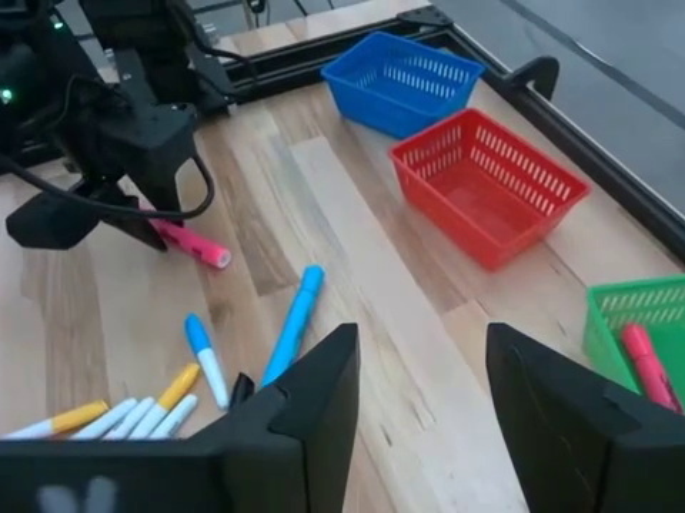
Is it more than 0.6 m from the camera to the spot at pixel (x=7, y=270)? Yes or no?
no

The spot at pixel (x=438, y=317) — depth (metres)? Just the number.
0.385

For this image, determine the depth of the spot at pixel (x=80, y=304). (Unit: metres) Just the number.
0.428

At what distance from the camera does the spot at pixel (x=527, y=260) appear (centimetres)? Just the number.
41.2

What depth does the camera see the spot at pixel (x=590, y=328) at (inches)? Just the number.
13.1

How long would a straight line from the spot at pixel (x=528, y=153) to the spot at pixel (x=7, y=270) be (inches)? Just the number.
19.9

